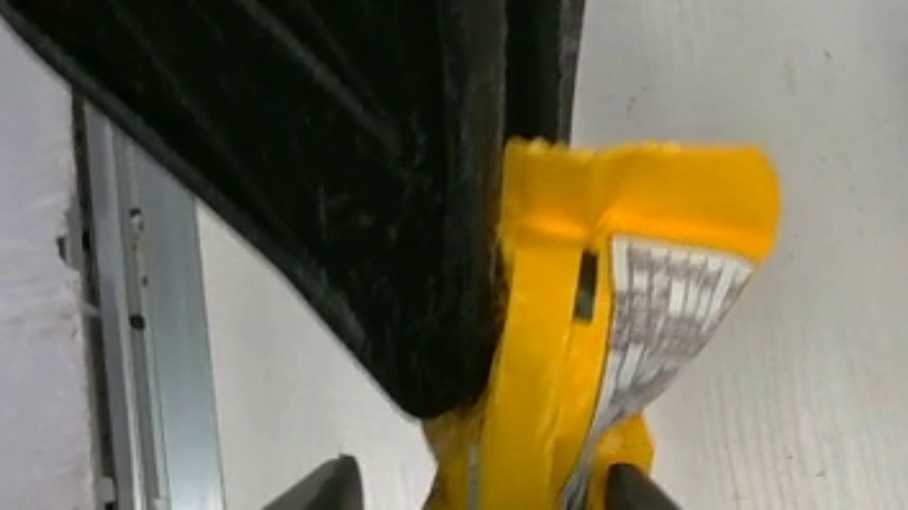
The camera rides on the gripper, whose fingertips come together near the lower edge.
- Should you shift left or right to be lined up with the metal rail at column 134, row 365?
- The answer is left.
- How much further along its pointing direction must the tool tip go to reach the level of the metal rail at column 134, row 365?
- 14.0 cm ahead.
